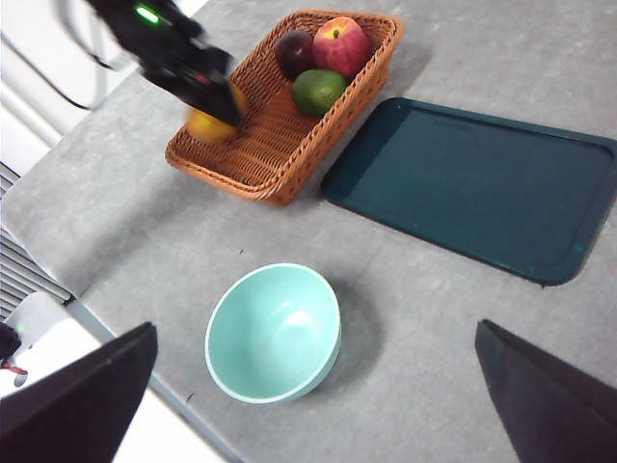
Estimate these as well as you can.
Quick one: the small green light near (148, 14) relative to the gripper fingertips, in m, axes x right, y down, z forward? (-0.152, -0.225, 0.272)
